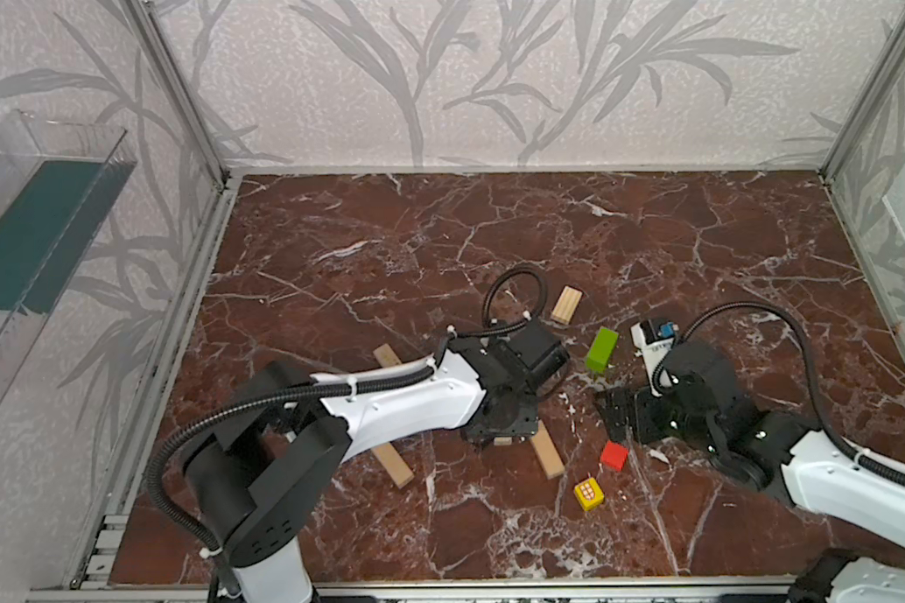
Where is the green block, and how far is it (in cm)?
(601, 347), 97.7 cm
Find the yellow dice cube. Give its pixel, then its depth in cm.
(589, 494), 83.9 cm
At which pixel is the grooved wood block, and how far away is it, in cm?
(570, 297), 104.2 cm
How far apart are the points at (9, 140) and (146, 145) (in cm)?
27.4
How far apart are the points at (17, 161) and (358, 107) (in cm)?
53.3
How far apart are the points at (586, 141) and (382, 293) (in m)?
0.485
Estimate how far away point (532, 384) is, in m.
0.724
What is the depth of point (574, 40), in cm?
107.1
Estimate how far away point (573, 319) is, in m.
1.033
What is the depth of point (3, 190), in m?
0.743
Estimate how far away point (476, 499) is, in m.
0.858
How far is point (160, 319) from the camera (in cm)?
108.5
